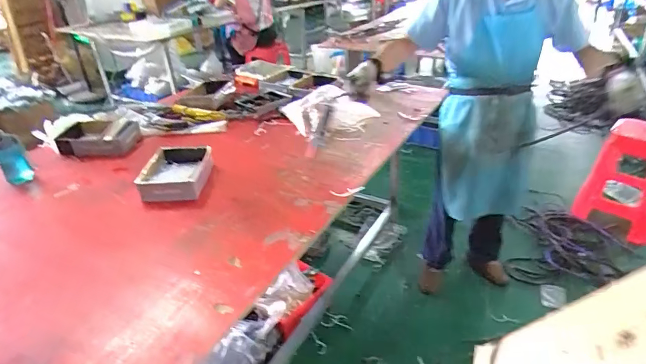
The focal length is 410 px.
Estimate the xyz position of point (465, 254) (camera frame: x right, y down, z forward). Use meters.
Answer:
(0.730, 0.370, 2.043)

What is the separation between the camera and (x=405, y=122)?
1.78 meters

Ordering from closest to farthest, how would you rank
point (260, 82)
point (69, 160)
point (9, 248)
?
point (9, 248)
point (69, 160)
point (260, 82)

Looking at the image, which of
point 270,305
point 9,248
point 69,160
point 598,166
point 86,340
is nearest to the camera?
point 86,340

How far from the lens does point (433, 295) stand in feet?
6.45

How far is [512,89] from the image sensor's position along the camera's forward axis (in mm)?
1551

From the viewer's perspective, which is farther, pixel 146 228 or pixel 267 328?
pixel 267 328

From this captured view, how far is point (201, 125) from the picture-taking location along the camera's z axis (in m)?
1.66

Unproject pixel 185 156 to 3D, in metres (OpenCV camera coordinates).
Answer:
(-0.467, -0.087, 1.467)

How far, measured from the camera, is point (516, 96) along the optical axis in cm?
157.3

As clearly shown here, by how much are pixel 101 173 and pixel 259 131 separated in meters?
0.56

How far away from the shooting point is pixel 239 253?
3.514 ft

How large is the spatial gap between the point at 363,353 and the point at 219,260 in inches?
34.66

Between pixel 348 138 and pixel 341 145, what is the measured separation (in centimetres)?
8.3

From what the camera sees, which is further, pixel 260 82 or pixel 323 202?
pixel 260 82

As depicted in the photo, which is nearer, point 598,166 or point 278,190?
point 278,190

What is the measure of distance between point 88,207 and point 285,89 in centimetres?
96.9

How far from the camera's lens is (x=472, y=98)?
1556 millimetres

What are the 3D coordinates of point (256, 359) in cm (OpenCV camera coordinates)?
(-24.2, 65.1, 152.6)

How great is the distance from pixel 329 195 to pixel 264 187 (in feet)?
0.80

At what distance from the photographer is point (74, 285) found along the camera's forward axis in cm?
103.5

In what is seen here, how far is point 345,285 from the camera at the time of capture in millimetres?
1989

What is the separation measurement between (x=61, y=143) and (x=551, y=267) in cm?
225.6
